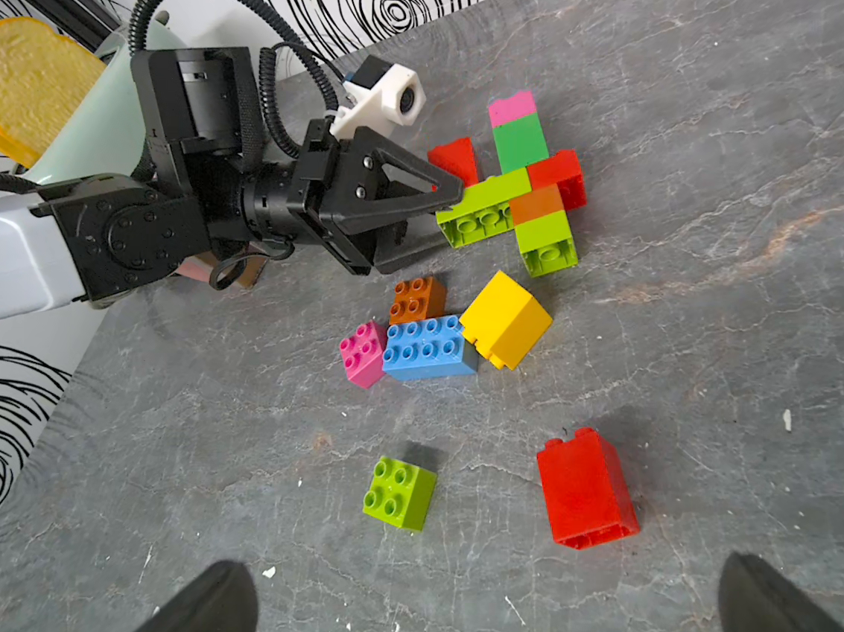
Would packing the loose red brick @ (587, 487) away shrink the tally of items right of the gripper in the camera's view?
yes
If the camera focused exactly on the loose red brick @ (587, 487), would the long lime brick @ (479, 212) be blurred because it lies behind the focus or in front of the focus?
behind the focus
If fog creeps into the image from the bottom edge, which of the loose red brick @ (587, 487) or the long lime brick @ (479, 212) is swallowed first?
the loose red brick
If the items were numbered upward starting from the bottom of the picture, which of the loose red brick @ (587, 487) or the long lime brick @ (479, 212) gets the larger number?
the long lime brick
